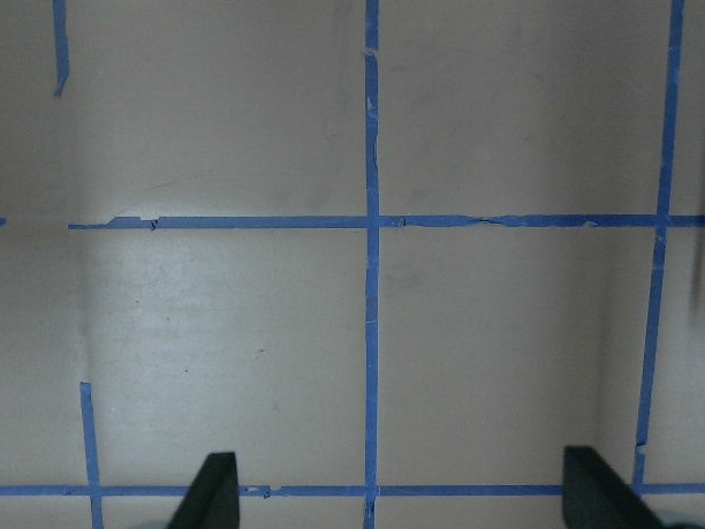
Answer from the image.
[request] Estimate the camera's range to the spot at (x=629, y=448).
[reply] About 0.467 metres.
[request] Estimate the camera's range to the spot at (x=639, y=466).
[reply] About 0.469 metres.
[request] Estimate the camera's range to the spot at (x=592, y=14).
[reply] About 0.413 metres.
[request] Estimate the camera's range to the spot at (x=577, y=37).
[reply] About 0.416 metres.
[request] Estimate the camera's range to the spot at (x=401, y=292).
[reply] About 0.447 metres.
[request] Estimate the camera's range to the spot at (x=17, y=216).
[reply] About 0.439 metres.
